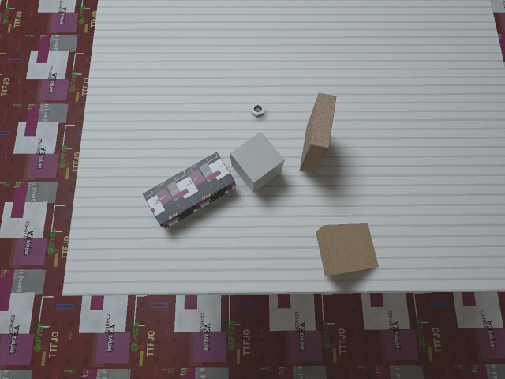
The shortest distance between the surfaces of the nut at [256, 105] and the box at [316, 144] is 3 inches.
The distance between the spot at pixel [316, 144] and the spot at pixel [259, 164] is 3 inches.
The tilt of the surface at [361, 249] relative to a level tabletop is 38 deg.
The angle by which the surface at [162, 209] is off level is 0 deg.
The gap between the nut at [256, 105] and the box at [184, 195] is 4 inches.
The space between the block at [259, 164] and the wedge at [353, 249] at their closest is 4 inches.
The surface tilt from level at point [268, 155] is 0 deg.
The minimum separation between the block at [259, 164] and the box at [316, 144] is 1 inch.
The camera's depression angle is 75 deg.
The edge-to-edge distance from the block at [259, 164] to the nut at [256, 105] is 2 inches.
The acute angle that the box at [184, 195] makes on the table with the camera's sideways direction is 32 deg.
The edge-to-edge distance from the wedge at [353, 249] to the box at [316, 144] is 3 inches.
